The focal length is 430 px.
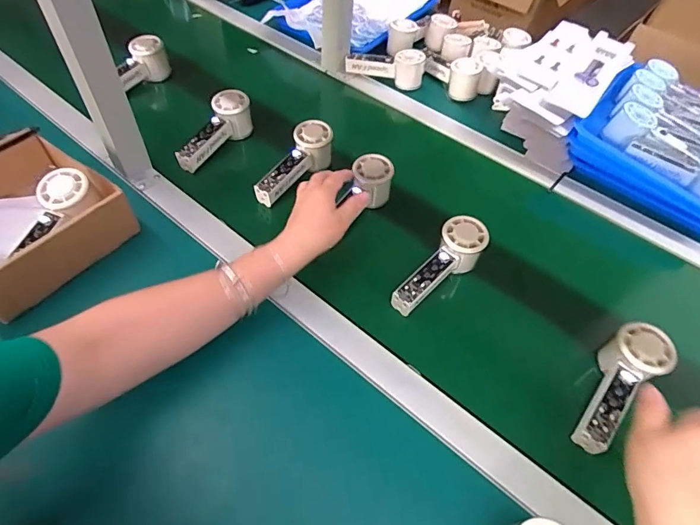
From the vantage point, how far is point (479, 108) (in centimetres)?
81.1

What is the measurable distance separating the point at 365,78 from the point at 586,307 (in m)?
0.572

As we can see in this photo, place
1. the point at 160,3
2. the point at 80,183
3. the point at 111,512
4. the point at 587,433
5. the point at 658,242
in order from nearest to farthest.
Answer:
the point at 111,512, the point at 587,433, the point at 80,183, the point at 658,242, the point at 160,3

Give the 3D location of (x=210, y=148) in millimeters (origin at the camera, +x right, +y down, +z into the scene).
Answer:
(-211, -173, 651)

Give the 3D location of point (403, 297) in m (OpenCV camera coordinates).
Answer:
(0.063, 0.041, 0.505)

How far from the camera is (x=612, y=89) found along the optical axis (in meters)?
0.746

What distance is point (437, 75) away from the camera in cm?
82.1

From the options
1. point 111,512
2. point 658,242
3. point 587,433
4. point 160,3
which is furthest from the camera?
point 160,3

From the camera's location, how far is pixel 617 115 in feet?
2.170

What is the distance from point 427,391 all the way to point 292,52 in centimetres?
74.0

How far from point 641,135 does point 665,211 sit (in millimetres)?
120

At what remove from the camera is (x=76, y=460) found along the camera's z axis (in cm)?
38.3

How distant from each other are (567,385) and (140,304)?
0.522 metres

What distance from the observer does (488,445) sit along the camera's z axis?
1.444 ft

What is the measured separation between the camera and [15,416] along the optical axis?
328mm

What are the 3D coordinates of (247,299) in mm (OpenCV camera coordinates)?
(-108, 38, 452)

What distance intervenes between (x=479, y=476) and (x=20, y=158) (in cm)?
66.1

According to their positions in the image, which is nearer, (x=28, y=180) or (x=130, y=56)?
(x=28, y=180)

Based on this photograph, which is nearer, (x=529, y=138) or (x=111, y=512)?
(x=111, y=512)

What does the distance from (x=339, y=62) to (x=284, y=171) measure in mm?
339

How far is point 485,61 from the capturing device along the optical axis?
2.583 ft

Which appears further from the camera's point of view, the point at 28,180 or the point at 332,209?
the point at 28,180

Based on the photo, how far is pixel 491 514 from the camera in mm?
403
